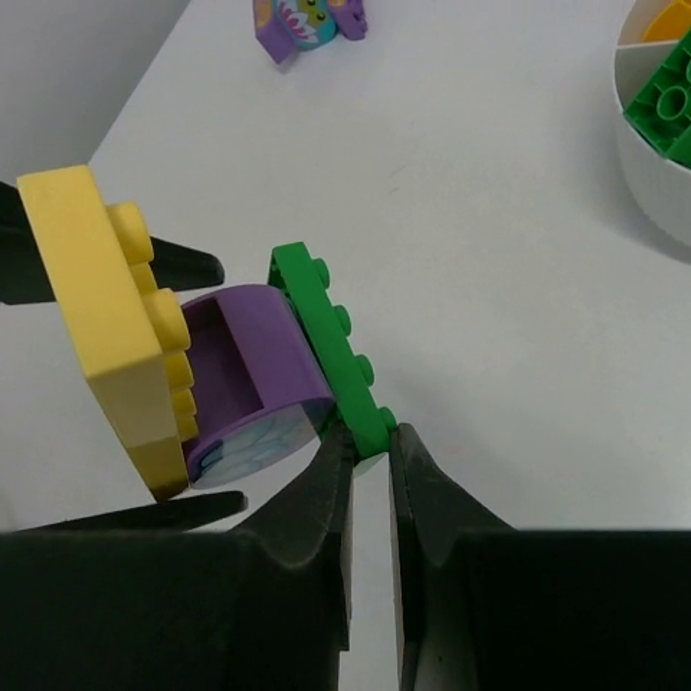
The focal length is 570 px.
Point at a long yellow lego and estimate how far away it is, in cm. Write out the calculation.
Pixel: (128, 330)
Opposite edges: (73, 346), (178, 307)
Size in the image = sqrt((178 - 73)**2 + (346 - 307)**2) = 112 px
Physical size ~ 1.8 cm
Distance from the camera = focal length * physical size / size in the image = 570 * 1.8 / 112 = 9.2 cm
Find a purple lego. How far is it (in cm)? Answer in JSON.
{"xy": [262, 395], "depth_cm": 12.9}
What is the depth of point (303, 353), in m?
0.138
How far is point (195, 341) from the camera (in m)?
0.134
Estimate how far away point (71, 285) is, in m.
0.091
